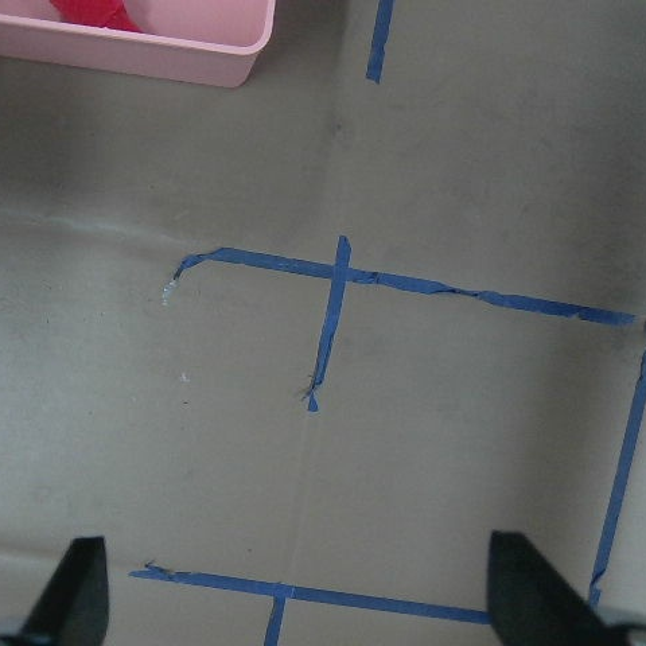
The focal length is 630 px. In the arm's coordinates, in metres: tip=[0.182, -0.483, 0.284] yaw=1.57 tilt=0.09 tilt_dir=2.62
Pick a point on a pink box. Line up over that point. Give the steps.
Pink box: pixel (0, 30)
Going straight down, the gripper lands at: (247, 389)
Gap right in the image ≈ -0.139 m
Gap up in the image ≈ 0.220 m
Image right, in the arm's axes = (cos(yaw), sin(yaw)) = (cos(1.57), sin(1.57)) = (0.001, 1.000)
Image up, in the arm's axes = (-sin(yaw), cos(yaw)) = (-1.000, 0.001)
Move = gap right * image right + gap up * image up = -0.139 * (0.001, 1.000) + 0.220 * (-1.000, 0.001) = (-0.220, -0.139) m
New position = tip + move = (0.182, -0.483) + (-0.220, -0.139) = (-0.038, -0.622) m
Distance to move = sqrt((-0.220)^2 + (-0.139)^2) = 0.260 m
Lined up before moving (within 0.02 m)? 0.260 >= 0.02, so no
